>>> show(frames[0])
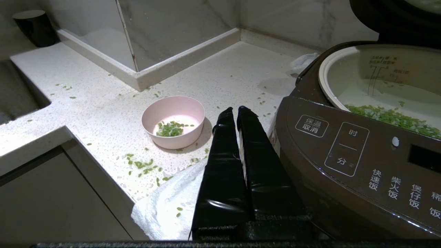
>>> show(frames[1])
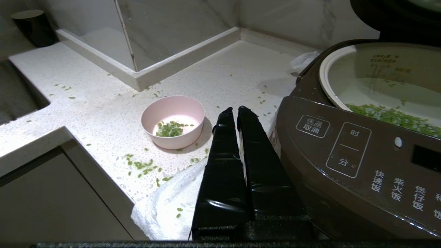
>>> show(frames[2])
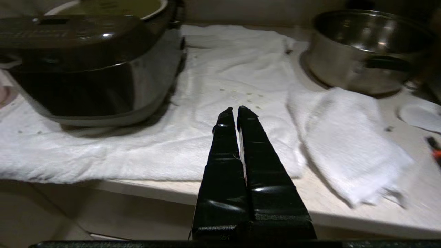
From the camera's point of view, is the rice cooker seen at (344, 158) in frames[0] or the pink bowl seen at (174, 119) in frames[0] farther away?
That's the pink bowl.
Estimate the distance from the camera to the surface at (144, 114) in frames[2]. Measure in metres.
The camera is 0.394 metres from the surface at (144, 114) in frames[2].
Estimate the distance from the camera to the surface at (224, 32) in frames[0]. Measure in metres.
Close to 0.710 metres.
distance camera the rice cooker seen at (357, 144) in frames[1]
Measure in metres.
Roughly 0.158 metres.
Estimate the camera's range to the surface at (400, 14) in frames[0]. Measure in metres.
The depth is 0.301 metres.
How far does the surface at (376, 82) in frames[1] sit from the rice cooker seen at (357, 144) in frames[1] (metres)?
roughly 0.272 metres
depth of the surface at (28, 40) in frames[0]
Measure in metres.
0.776 metres, roughly.
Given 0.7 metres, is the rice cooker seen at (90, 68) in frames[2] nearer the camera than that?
Yes
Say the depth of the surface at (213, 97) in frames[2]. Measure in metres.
Looks like 0.483 metres.
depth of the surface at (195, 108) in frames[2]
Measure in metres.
That's 0.460 metres.
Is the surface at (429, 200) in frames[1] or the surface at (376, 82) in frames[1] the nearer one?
The surface at (429, 200) in frames[1], I think.
